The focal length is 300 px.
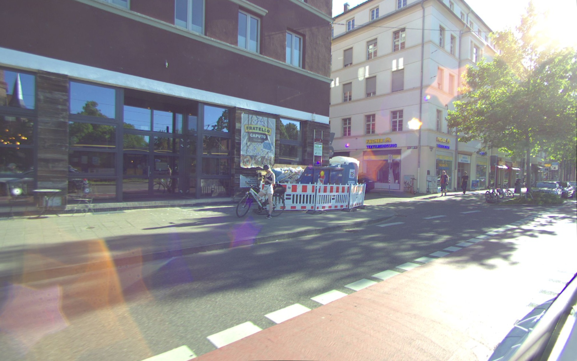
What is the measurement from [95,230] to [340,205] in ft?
27.6

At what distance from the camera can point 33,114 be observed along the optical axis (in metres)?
8.42

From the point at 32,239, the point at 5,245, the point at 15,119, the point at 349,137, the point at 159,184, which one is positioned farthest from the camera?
the point at 349,137

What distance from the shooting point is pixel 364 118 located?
28426mm

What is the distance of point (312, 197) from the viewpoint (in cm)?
1168

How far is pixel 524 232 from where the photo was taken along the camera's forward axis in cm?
814

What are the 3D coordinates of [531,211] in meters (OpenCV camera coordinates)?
(10.91, 1.45, 13.20)

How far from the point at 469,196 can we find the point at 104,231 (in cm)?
2225

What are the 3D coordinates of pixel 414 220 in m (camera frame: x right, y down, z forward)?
(4.58, 1.48, 10.51)

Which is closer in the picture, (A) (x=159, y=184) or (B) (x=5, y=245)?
(B) (x=5, y=245)

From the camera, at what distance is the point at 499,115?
712 inches

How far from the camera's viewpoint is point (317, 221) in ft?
29.9

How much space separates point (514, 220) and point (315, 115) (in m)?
9.17

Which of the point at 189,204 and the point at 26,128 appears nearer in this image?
the point at 26,128

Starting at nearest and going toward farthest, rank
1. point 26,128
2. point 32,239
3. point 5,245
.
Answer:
point 5,245
point 32,239
point 26,128

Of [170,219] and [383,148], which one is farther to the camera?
[383,148]

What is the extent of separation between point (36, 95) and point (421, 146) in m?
24.0

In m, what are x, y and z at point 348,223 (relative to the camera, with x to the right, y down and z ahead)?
(1.95, 1.37, 9.17)

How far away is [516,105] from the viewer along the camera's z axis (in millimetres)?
18255

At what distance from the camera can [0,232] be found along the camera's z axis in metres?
6.26

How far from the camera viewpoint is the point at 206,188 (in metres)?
13.0

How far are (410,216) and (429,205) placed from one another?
168 inches

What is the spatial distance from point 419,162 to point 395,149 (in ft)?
7.76
